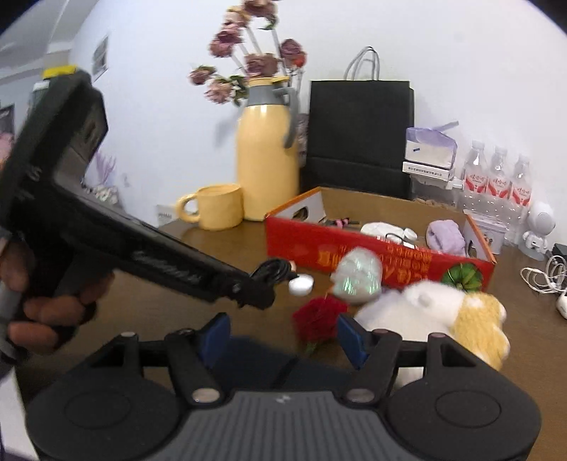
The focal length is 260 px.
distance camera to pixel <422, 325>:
21 cm
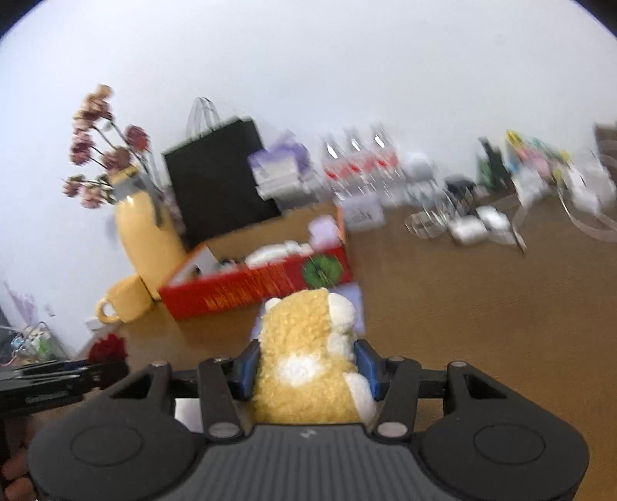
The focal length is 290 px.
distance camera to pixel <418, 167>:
61 cm
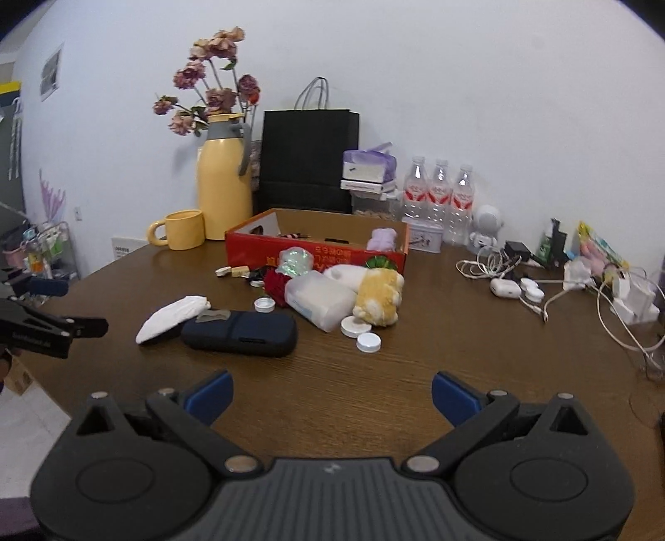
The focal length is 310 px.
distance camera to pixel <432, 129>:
69 cm
